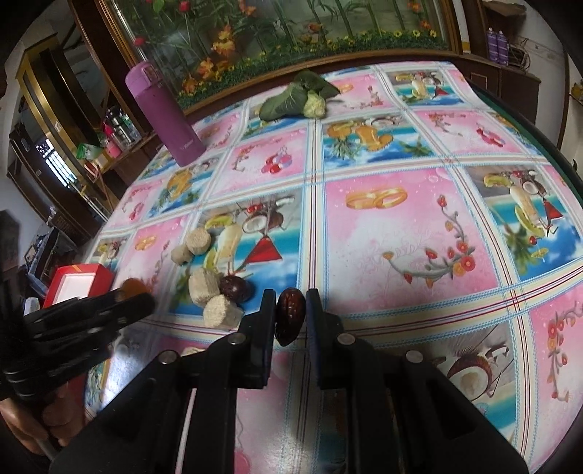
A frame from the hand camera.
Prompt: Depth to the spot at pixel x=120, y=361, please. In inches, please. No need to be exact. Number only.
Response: 6

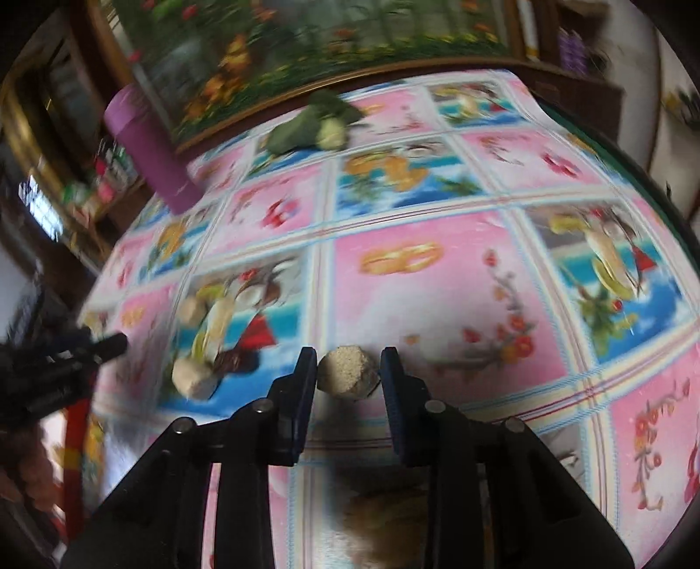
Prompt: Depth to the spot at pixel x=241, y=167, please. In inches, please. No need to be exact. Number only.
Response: 15

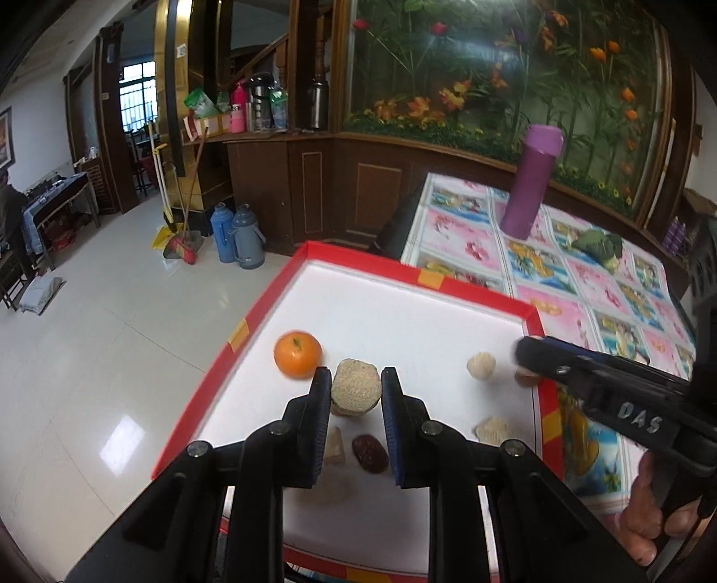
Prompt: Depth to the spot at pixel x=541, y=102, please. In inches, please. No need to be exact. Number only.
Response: 33

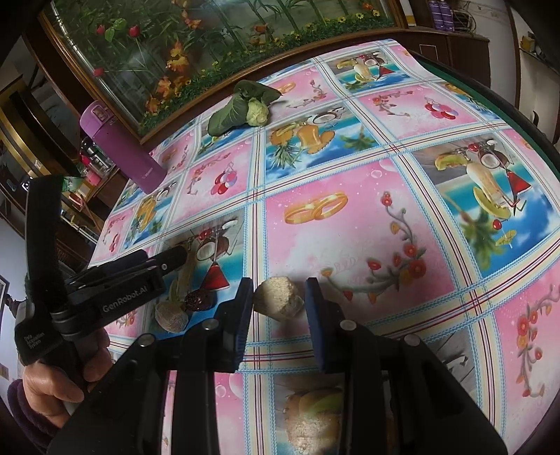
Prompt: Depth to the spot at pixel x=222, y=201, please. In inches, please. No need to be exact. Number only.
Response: 9

